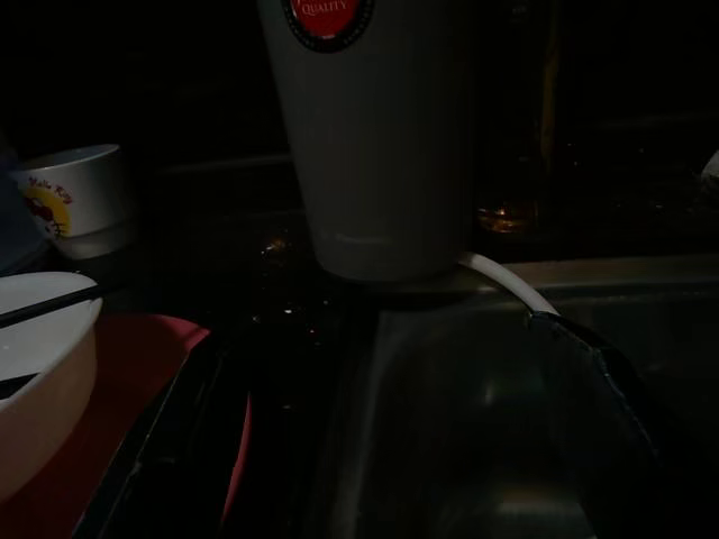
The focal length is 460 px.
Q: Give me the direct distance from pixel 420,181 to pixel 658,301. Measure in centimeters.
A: 16.6
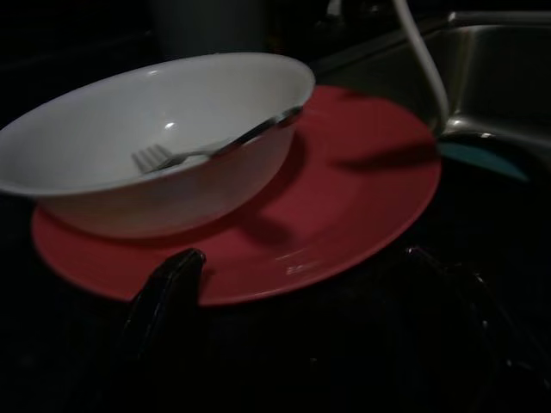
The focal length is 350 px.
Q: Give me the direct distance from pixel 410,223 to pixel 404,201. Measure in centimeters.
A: 1.5
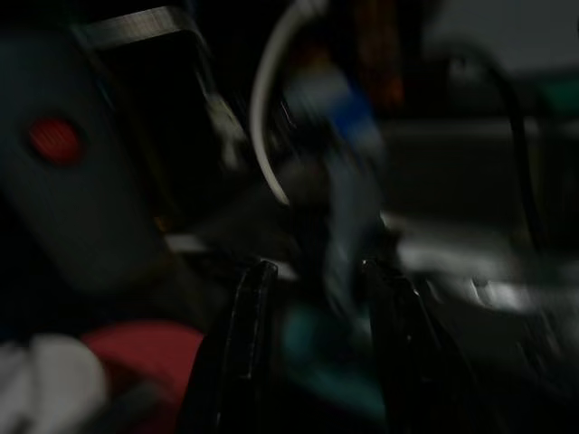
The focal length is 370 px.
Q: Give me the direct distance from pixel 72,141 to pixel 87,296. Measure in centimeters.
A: 15.5
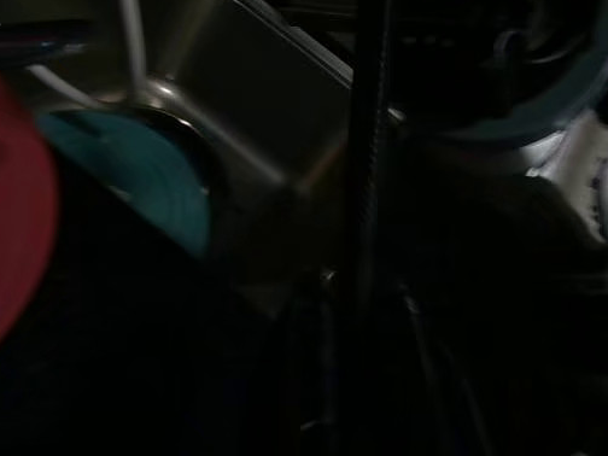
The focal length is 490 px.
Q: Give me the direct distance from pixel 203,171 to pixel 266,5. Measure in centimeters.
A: 23.3
